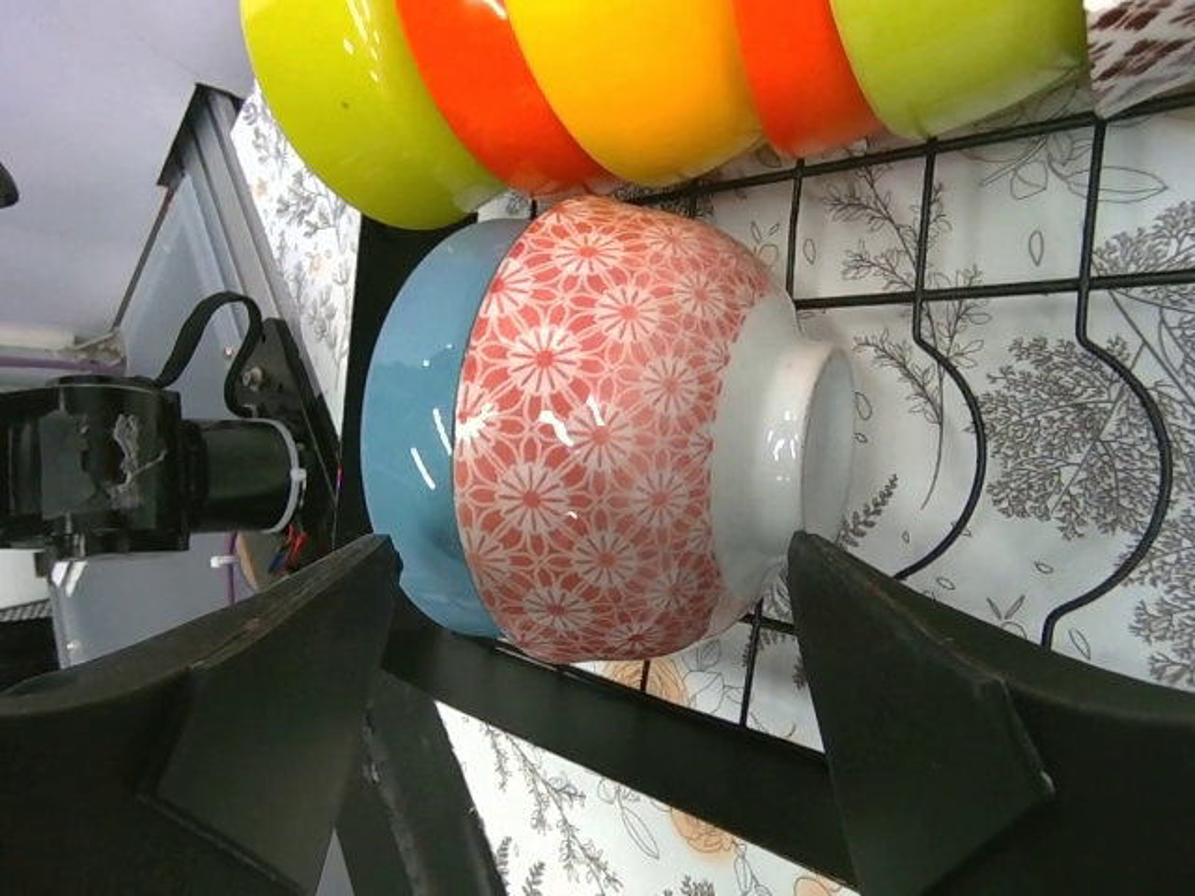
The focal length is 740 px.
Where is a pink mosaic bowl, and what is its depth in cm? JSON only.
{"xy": [654, 420], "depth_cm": 13.2}
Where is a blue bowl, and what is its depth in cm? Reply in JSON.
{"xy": [407, 415], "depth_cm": 15.4}
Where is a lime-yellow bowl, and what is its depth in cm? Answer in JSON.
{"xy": [346, 94], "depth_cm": 20.8}
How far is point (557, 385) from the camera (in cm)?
13.4
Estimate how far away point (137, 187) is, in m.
0.566
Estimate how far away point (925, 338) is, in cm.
20.3
